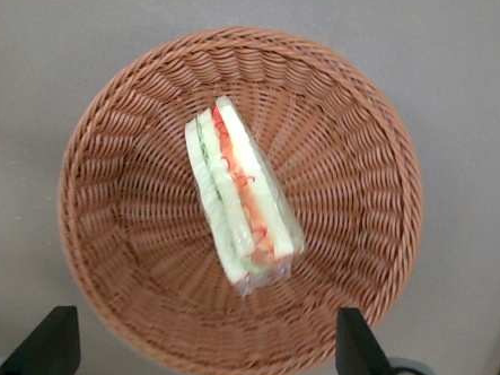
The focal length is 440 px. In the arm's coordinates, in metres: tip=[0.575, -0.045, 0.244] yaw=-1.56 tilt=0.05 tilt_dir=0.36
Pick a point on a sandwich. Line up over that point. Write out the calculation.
Sandwich: pixel (240, 195)
Going straight down, the gripper lands at: (227, 230)
Offset right in the image ≈ 0.009 m
Offset up in the image ≈ 0.020 m
Image right, in the arm's axes = (cos(yaw), sin(yaw)) = (cos(-1.56), sin(-1.56)) = (0.011, -1.000)
Image up, in the arm's axes = (-sin(yaw), cos(yaw)) = (1.000, 0.011)
Move = offset right × image right + offset up × image up = 0.009 × (0.011, -1.000) + 0.020 × (1.000, 0.011) = (0.020, -0.009) m
Goal = tip + move = (0.575, -0.045) + (0.020, -0.009) = (0.595, -0.054) m
Distance to move = √(0.020² + (-0.009)²) = 0.022 m
Already lined up (within 0.02 m)? 0.022 ≥ 0.02, so no
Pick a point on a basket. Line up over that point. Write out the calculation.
Basket: pixel (116, 235)
Going straight down, the gripper lands at: (227, 230)
Offset right in the image ≈ -0.104 m
Offset up in the image ≈ -0.031 m
Image right, in the arm's axes = (cos(yaw), sin(yaw)) = (cos(-1.56), sin(-1.56)) = (0.011, -1.000)
Image up, in the arm's axes = (-sin(yaw), cos(yaw)) = (1.000, 0.011)
Move = offset right × image right + offset up × image up = -0.104 × (0.011, -1.000) + (-0.031) × (1.000, 0.011) = (-0.032, 0.104) m
Goal = tip + move = (0.575, -0.045) + (-0.032, 0.104) = (0.543, 0.059) m
Distance to move = √((-0.032)² + 0.104²) = 0.109 m
Already lined up (within 0.02 m)? 0.109 ≥ 0.02, so no
